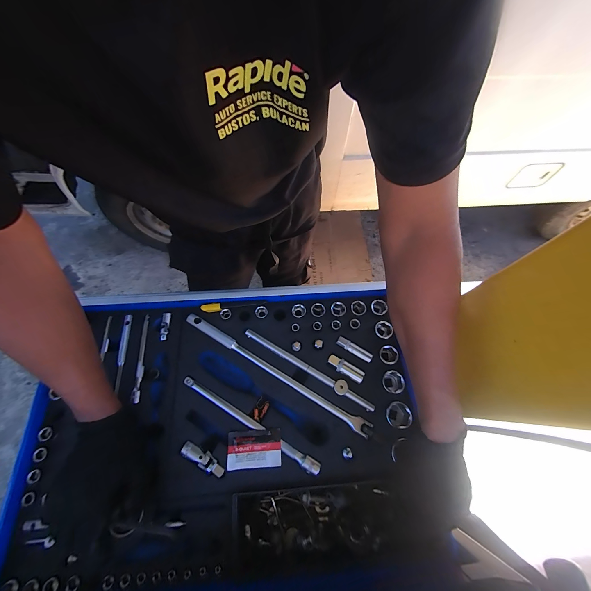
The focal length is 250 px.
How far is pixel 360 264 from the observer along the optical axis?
5.064 feet

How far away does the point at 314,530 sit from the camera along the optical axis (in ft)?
1.21

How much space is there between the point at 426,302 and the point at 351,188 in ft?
2.95

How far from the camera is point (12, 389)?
1334mm

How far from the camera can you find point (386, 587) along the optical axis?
12.85 inches

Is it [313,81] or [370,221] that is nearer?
[313,81]

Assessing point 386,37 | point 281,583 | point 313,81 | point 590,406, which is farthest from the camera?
point 281,583

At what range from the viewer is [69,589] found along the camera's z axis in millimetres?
310

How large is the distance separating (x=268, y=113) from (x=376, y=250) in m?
1.50

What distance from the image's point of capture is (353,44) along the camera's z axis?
0.17 m

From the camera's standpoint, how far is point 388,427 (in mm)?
400

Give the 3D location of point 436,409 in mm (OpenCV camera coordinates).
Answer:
(165, 134, 296)

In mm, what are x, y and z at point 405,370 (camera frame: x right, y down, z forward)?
(188, 128, 432)

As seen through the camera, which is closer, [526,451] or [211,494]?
[211,494]

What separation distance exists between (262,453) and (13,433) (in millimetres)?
1614

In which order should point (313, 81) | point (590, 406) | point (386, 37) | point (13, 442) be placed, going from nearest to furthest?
point (386, 37)
point (313, 81)
point (590, 406)
point (13, 442)

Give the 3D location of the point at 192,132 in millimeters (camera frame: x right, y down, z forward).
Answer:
(-88, -138, 215)

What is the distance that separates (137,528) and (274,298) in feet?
1.18

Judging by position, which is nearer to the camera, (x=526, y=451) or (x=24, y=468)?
(x=24, y=468)

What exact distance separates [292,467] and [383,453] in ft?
0.47

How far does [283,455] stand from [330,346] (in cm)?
18.3

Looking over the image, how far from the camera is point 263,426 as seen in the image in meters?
0.40

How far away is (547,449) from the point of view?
184.0 centimetres
